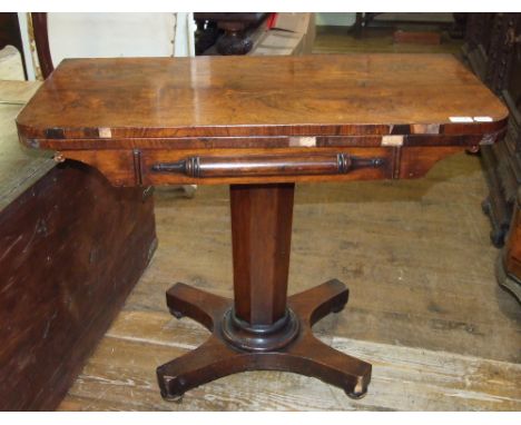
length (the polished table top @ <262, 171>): 91 cm
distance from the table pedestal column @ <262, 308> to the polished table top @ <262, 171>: 55 cm
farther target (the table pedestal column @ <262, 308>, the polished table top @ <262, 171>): the table pedestal column
